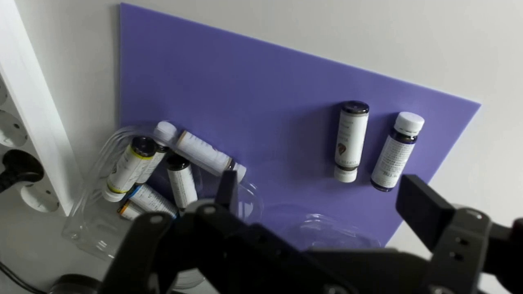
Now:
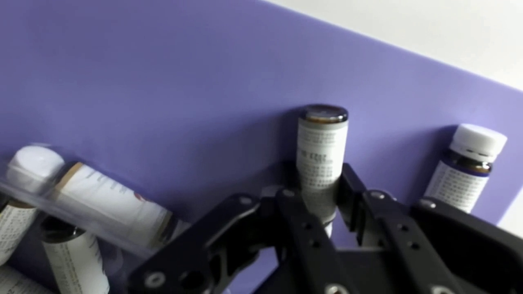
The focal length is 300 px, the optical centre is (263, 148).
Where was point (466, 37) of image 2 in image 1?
[403, 62]
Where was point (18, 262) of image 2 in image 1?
[151, 182]
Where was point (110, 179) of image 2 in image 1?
[200, 139]
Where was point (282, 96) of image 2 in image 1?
[293, 95]
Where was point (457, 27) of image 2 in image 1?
[396, 57]
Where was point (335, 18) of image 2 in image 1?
[322, 53]
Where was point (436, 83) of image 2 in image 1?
[386, 88]
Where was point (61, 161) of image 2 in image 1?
[175, 129]
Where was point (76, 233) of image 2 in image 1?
[183, 167]
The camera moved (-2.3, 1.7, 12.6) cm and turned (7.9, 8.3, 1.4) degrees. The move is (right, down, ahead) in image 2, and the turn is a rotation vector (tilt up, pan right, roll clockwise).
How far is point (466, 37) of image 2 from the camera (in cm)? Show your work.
In image 1: (403, 62)
Lens distortion: small
With the camera's turn undone = (403, 62) rotated by (-7.9, -8.3, -1.4) degrees = (348, 106)
Shift in x = 348 - 466 = -118 px
Pixels from centre = 348 - 263 = 85 px
Depth = (focal length * move right - pixels from centre * move ahead) / shift = (300 * (-2.3) - 85 * 12.6) / (-118) = (-690 - 1071) / (-118) = -1761 / (-118) = 14.9 cm
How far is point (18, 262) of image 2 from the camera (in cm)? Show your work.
In image 1: (151, 182)
Lens distortion: small
With the camera's turn undone = (151, 182) rotated by (-7.9, -8.3, -1.4) degrees = (96, 232)
Shift in x = 96 - 18 = 78 px
Pixels from centre = 96 - 263 = -167 px
Depth = (focal length * move right - pixels from centre * move ahead) / shift = (300 * (-2.3) - (-167) * 12.6) / 78 = (-690 - (-2104.2)) / 78 = 1414.2 / 78 = 18.1 cm
